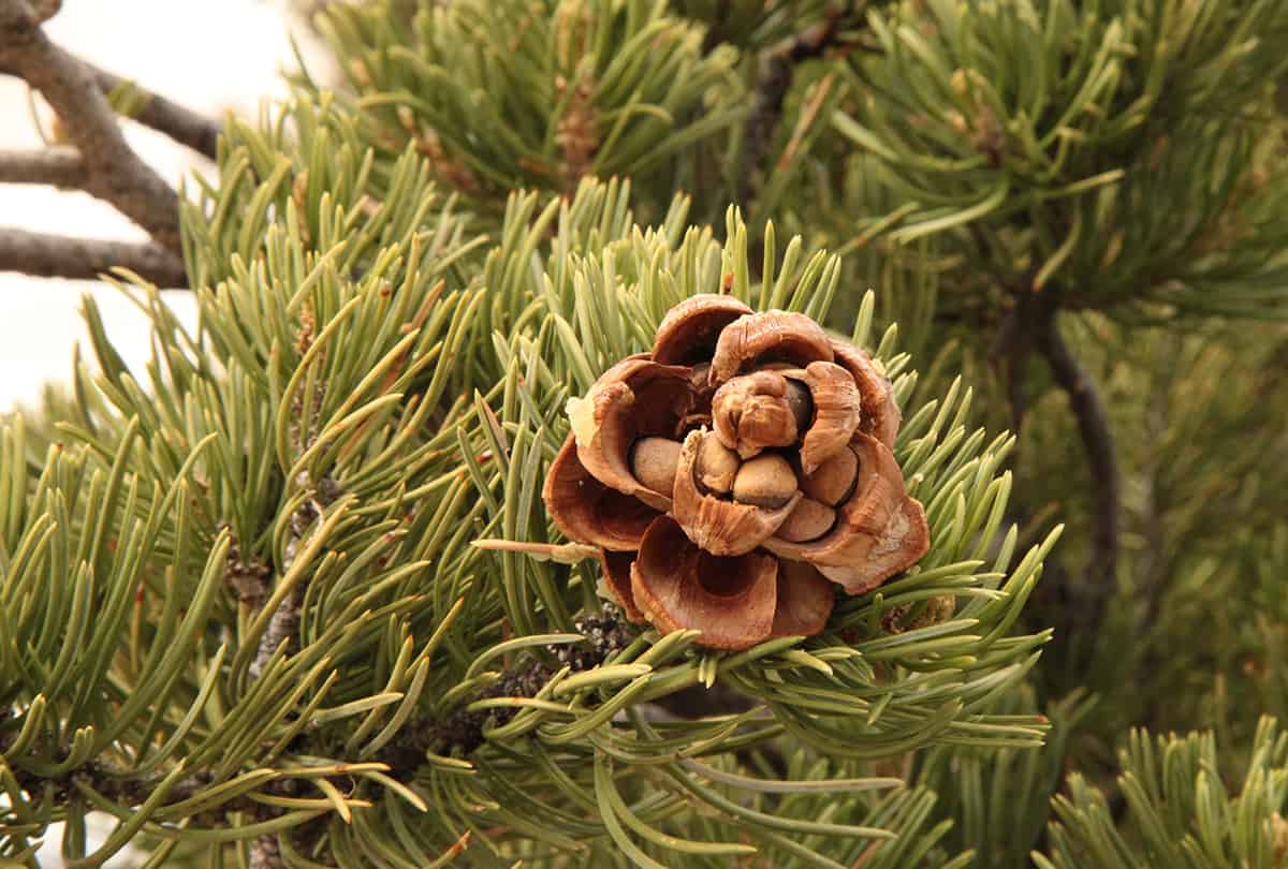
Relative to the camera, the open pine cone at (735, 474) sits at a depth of 270 mm.
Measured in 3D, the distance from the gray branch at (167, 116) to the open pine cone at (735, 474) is 196 mm.
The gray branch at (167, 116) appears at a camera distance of 418 mm.
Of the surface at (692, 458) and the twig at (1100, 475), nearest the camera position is the surface at (692, 458).
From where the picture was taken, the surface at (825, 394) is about 267 mm away.
